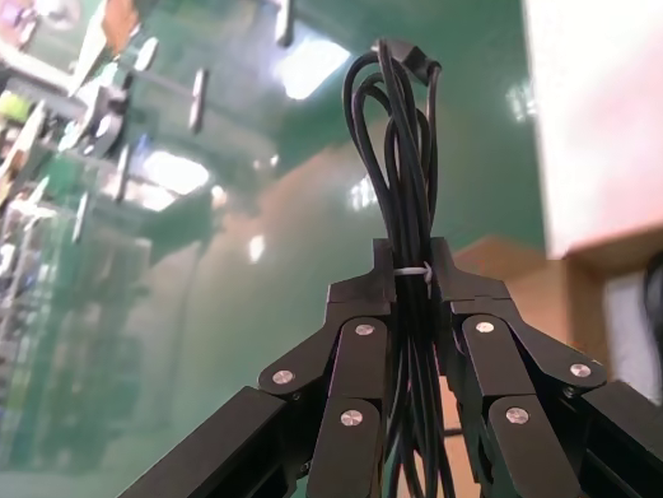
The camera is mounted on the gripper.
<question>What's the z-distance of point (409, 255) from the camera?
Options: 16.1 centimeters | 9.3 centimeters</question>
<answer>16.1 centimeters</answer>
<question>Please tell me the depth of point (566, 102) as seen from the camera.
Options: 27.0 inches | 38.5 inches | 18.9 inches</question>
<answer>18.9 inches</answer>
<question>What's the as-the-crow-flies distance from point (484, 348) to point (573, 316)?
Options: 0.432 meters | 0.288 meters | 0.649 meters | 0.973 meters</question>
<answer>0.288 meters</answer>
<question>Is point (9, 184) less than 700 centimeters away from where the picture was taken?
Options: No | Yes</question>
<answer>Yes</answer>
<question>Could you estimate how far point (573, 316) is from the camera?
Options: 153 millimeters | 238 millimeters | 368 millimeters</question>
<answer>368 millimeters</answer>
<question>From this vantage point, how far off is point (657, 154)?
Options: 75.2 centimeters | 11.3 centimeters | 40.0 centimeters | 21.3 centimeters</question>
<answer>40.0 centimeters</answer>
